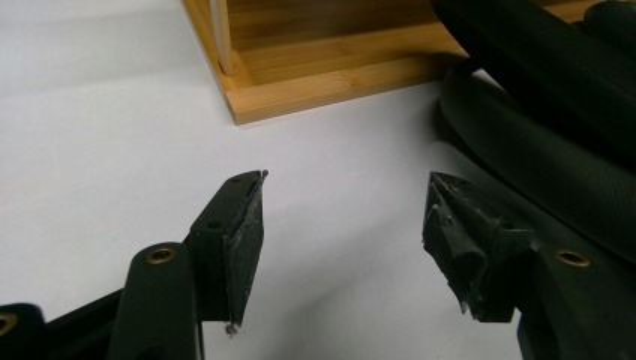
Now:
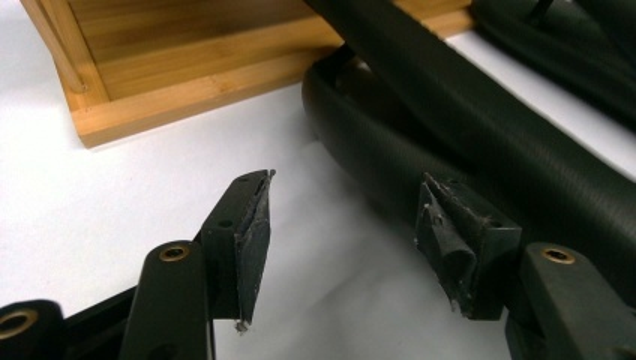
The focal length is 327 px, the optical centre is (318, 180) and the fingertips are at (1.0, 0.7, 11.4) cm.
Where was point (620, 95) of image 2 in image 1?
out of view
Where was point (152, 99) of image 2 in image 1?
[291, 87]
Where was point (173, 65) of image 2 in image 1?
[303, 58]
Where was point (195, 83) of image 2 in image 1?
[328, 76]
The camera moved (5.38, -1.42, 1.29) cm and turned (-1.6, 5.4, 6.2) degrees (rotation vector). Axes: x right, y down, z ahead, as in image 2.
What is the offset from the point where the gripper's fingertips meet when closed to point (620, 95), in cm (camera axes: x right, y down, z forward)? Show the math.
In image 1: out of view, so can't triangulate
Estimated depth ≈ 23.4 cm
Right of the camera ≈ 21.9 cm
Down from the camera ≈ -6.1 cm
From the fingertips = (right, down, depth) - fingertips = (21.9, -6.1, 23.4) - (1.0, 0.7, 11.4) = (20.9, -6.8, 12.0) cm
Between the fingers? no
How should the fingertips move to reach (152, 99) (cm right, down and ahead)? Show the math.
In image 1: (291, 87)
Lens distortion: small
Corrected for the turn = (291, 87) rotated by (1.6, -5.4, -6.2) degrees = (249, 81)
Parallax in x = 249 - 152 = 97 px
Pixels from centre = 249 - 318 = -69 px
Depth = (focal length * move right - pixels from centre * move ahead) / parallax = (327 * 5.38 - (-69) * 1.29) / 97 = (1759.26 - (-89.01)) / 97 = 1848.27 / 97 = 19.1 cm
Right of the camera = (x - centre x) * depth / focal length = (152 - 318) * 19.1 / 327 = -9.7 cm
Down from the camera = (y - centre y) * depth / focal length = (99 - 180) * 19.1 / 327 = -4.7 cm
From the fingertips = (right, down, depth) - fingertips = (-9.7, -4.7, 19.1) - (1.0, 0.7, 11.4) = (-10.7, -5.4, 7.7) cm
Between the fingers? no
